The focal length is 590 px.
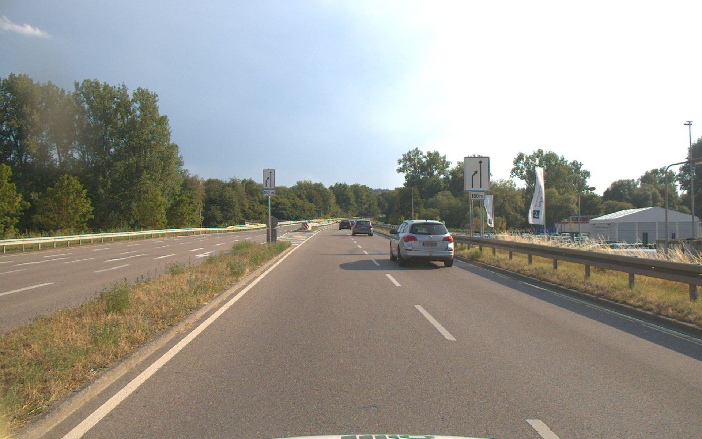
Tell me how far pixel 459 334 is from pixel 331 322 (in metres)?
1.98

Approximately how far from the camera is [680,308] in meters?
9.21

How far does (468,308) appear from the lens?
1031 centimetres

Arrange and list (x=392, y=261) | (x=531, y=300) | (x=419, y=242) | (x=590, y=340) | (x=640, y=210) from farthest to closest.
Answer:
(x=640, y=210)
(x=392, y=261)
(x=419, y=242)
(x=531, y=300)
(x=590, y=340)

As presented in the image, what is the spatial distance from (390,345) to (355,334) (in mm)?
791

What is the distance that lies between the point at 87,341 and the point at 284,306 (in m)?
4.07

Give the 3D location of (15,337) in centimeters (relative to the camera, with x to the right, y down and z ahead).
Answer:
(-394, 133, 682)

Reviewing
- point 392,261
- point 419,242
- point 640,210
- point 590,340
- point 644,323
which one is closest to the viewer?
point 590,340

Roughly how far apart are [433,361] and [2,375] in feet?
13.4

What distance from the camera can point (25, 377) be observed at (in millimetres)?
4947

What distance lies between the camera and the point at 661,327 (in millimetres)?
8590

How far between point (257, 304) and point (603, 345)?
225 inches

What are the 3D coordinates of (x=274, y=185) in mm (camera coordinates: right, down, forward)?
(-3988, -1410, 28767)

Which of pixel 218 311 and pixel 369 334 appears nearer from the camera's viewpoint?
pixel 369 334

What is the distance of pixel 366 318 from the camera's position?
362 inches

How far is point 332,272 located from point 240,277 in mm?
3992

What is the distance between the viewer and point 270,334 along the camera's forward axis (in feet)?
25.5

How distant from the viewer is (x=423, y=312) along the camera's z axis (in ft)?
32.2

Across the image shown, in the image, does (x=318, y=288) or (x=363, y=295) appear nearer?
(x=363, y=295)

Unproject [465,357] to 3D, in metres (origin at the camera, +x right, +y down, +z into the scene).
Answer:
(1.20, 1.49, 6.53)

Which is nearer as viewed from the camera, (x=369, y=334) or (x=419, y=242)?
(x=369, y=334)

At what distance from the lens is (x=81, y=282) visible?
1498 centimetres

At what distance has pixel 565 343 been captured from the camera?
7350 mm
